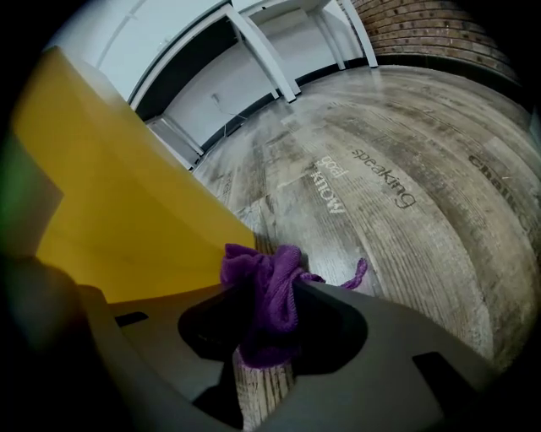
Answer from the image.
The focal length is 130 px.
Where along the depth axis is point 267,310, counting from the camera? around 8.8 centimeters
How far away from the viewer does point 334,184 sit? around 16.0 centimeters
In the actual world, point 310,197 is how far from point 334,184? around 3.7 centimeters
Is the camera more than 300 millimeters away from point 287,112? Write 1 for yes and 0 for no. 1
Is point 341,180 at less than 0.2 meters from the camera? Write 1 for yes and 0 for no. 1
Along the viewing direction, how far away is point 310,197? around 17.1 centimeters
